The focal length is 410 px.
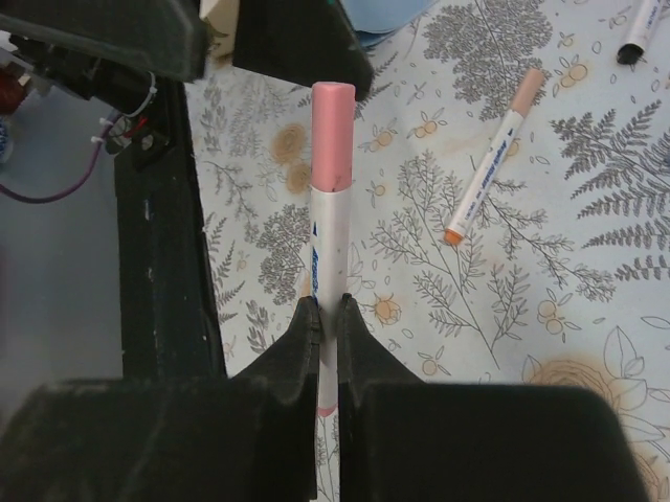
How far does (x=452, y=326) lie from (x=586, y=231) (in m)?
0.093

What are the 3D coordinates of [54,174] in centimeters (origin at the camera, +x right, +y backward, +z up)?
(-43.3, -62.8, 12.6)

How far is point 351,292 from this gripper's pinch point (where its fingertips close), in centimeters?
15.0

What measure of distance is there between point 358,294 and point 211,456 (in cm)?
26.6

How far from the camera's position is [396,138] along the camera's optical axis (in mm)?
312

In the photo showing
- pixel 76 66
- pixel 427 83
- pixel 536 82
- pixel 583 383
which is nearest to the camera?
pixel 583 383

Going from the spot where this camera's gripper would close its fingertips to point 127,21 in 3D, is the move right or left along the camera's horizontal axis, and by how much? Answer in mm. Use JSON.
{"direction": "left", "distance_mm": 48}

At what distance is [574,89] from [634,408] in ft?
0.608

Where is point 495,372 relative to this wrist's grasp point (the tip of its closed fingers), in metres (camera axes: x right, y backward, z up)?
(0.094, -0.086, -0.048)

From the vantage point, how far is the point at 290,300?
0.326m

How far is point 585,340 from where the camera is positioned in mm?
217

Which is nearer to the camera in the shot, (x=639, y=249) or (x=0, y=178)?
(x=639, y=249)

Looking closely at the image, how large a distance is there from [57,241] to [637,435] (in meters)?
0.659

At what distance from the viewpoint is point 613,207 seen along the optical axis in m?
0.225

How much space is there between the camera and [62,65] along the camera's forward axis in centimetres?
40.8

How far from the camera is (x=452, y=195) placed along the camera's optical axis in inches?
10.89

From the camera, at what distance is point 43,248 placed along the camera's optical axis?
0.584 metres

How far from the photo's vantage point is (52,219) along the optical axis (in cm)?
59.1

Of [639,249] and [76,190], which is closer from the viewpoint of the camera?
[639,249]

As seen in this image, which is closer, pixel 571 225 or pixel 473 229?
pixel 571 225

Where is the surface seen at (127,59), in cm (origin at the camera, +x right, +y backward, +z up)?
(-5.1, -9.9, 4.8)

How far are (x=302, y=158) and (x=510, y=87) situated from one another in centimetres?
17.1

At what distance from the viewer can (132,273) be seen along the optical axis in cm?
45.0

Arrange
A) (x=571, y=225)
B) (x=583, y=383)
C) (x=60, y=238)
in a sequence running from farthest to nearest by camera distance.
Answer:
(x=60, y=238), (x=571, y=225), (x=583, y=383)

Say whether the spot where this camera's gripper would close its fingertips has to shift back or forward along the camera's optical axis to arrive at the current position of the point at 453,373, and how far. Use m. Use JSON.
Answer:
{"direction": "forward", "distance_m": 0.098}

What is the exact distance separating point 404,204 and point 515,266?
88mm

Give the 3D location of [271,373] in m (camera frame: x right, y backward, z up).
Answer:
(-0.013, -0.082, -0.024)
